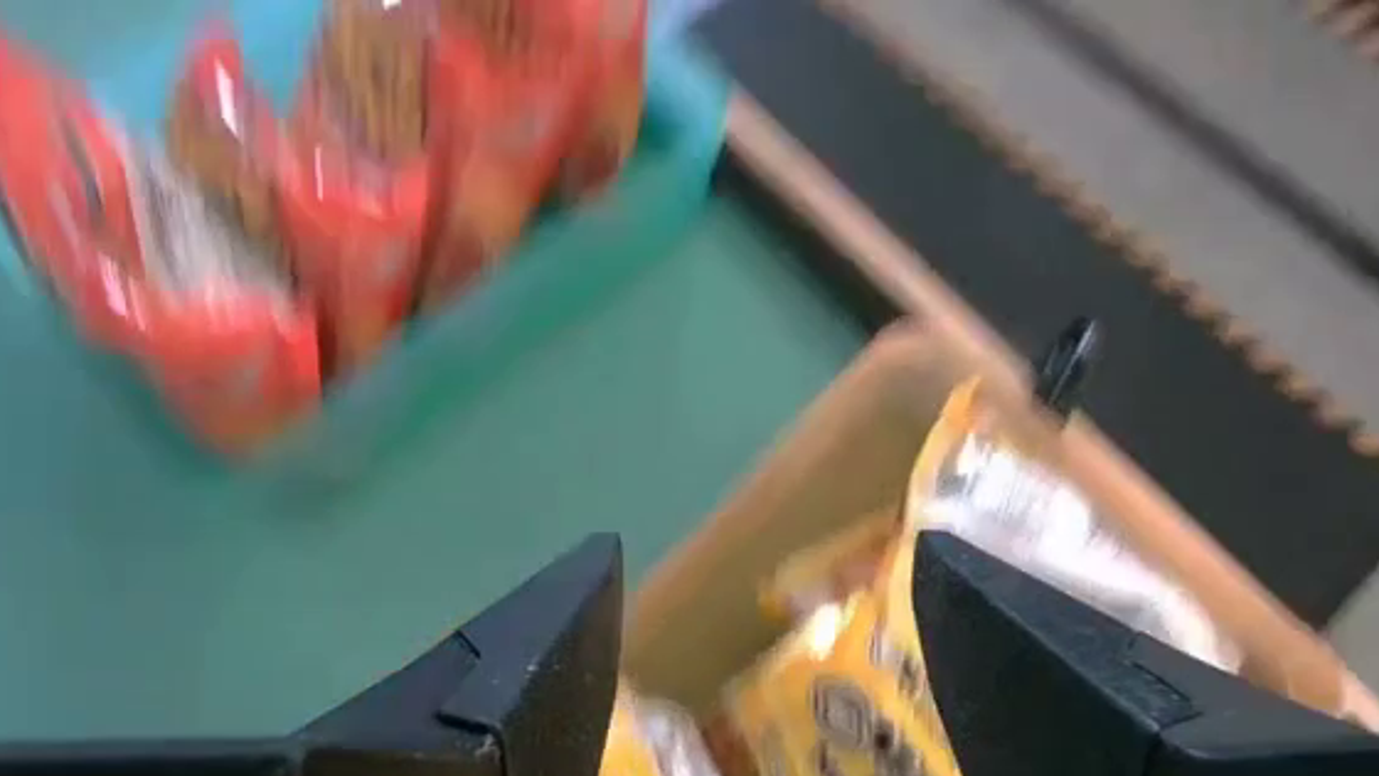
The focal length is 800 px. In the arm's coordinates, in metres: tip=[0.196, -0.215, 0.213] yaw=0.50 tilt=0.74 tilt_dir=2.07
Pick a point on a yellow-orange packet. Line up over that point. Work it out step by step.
Yellow-orange packet: pixel (1013, 518)
Spot straight below the gripper: (746, 683)
Error right in the picture ~ 0.084 m
Error up in the picture ~ 0.049 m
Picture right, in the arm's axes = (cos(yaw), sin(yaw)) = (cos(0.50), sin(0.50)) = (0.878, 0.479)
Picture up, in the arm's axes = (-sin(yaw), cos(yaw)) = (-0.479, 0.878)
Move = error right * picture right + error up * picture up = 0.084 * (0.878, 0.479) + 0.049 * (-0.479, 0.878) = (0.050, 0.083) m
New position = tip + move = (0.196, -0.215) + (0.050, 0.083) = (0.246, -0.132) m
Distance to move = sqrt(0.050**2 + 0.083**2) = 0.097 m
Lined up before the move (within 0.02 m)? 0.097 >= 0.02, so no
